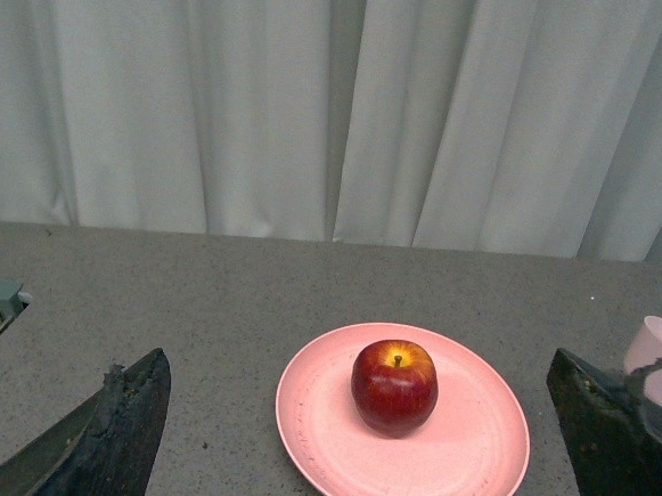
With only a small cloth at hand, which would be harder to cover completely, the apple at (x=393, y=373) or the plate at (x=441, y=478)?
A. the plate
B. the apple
A. the plate
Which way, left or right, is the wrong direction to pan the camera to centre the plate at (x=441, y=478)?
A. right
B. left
B. left
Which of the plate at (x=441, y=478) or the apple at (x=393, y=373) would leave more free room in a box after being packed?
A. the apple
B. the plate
A. the apple
